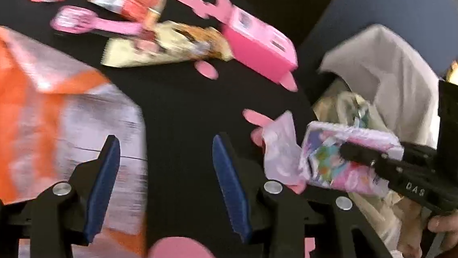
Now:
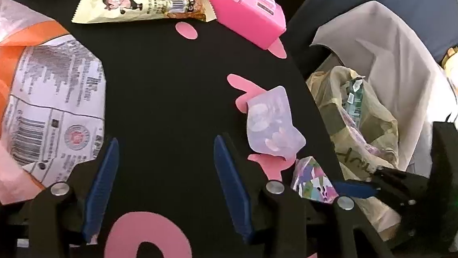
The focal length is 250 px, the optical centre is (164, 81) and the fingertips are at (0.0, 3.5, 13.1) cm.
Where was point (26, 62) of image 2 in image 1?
[70, 108]
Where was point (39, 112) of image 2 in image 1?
[86, 155]
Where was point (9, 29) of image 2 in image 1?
[52, 78]
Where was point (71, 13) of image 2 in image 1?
[98, 54]
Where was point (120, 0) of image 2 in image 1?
[149, 44]
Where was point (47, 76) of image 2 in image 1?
[90, 121]
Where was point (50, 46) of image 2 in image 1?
[92, 94]
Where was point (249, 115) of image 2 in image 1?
[264, 147]
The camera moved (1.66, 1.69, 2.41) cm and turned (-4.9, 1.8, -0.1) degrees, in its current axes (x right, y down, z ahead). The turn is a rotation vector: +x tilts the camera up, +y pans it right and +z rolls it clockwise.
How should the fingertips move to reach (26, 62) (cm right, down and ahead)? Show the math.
Same point in image 1: (70, 108)
Lens distortion: too large to triangulate
Estimated depth ≈ 14.0 cm
Right of the camera ≈ -8.8 cm
Down from the camera ≈ -1.2 cm
From the fingertips = (right, down, depth) − fingertips = (-8.8, -1.2, 14.0) − (0.0, 3.5, 13.1) = (-8.8, -4.7, 0.9) cm
Between the fingers? no
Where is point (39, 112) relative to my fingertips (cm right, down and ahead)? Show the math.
Same point in image 1: (86, 155)
Lens distortion: too large to triangulate
Estimated depth ≈ 13.3 cm
Right of the camera ≈ -7.4 cm
Down from the camera ≈ 1.8 cm
From the fingertips = (right, down, depth) − fingertips = (-7.4, 1.8, 13.3) − (0.0, 3.5, 13.1) = (-7.4, -1.7, 0.2) cm
Between the fingers? no
